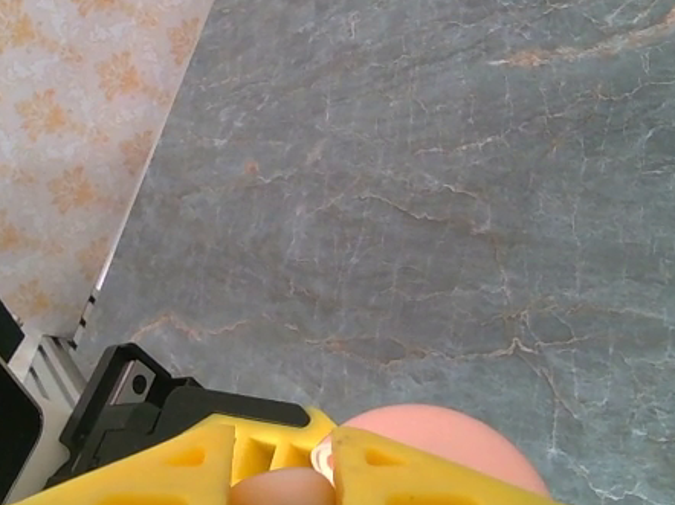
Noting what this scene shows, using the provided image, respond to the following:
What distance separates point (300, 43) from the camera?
49.2 centimetres

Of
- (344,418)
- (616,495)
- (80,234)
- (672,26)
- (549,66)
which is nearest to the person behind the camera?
(616,495)

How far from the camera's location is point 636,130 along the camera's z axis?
0.300 m

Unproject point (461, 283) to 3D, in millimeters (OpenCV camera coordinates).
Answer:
(70, 17, 345)

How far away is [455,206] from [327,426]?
235 mm

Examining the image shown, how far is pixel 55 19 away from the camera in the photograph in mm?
583

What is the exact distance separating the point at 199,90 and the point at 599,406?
1.506 feet

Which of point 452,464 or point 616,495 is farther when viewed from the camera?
point 616,495

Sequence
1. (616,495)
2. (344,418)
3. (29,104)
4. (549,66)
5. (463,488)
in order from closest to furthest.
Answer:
(463,488) < (616,495) < (549,66) < (344,418) < (29,104)

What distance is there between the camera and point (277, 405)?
0.152m

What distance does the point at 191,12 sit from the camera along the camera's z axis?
0.675m

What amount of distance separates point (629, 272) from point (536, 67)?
12.8 centimetres

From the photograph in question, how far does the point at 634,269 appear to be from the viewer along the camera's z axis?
288 mm

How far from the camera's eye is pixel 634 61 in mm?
308

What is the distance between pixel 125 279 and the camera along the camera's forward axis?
0.598 metres

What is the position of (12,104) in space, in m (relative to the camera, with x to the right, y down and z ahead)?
(-0.337, -0.154, 0.586)

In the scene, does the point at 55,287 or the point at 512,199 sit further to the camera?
the point at 55,287

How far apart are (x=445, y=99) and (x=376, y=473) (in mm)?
336

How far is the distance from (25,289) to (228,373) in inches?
13.72

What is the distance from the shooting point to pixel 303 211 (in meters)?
0.446

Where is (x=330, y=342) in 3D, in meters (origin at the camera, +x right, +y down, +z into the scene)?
(-0.005, 0.059, 0.399)

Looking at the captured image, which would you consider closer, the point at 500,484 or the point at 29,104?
the point at 500,484
